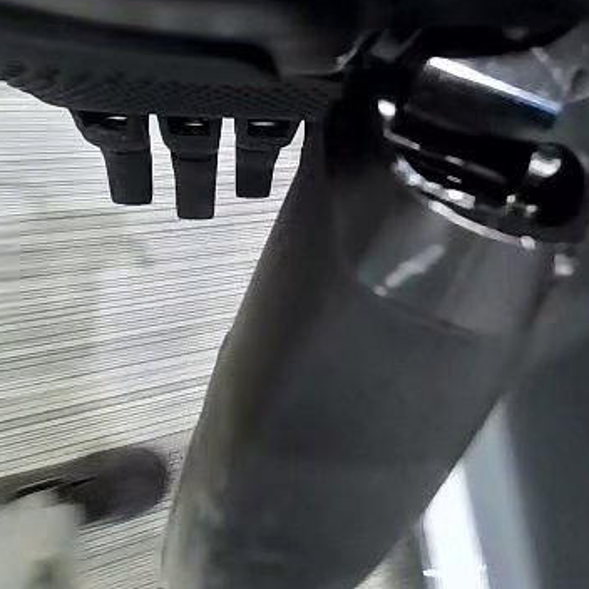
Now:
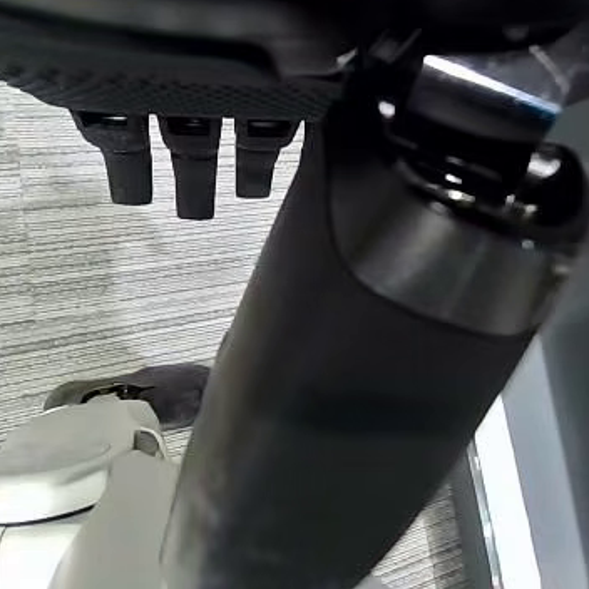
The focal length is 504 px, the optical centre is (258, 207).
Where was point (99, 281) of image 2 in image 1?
[49, 350]
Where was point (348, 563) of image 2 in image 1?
on the gripper
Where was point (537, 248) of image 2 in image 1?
on the gripper
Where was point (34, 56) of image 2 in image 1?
on the gripper
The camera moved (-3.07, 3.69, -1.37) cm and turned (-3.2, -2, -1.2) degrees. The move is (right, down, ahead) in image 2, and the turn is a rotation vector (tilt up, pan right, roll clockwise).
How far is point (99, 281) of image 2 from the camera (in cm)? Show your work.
In image 1: (49, 350)
Lens distortion: small
Without the rotation = (49, 350) rotated by (3.2, 2, 1.2) degrees = (69, 314)
Parallax in y = 314 - 281 = 33 px
Pixels from centre = 314 - 207 = 107 px
Depth = (focal length * move down - pixels from centre * move ahead) / parallax = (504 * 3.69 - 107 * (-1.37)) / 33 = (1859.76 - (-146.59)) / 33 = 2006.35 / 33 = 60.8 cm
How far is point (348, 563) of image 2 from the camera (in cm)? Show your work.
In image 1: it moves with the camera, so can't triangulate
Depth by eye ~ 9.6 cm
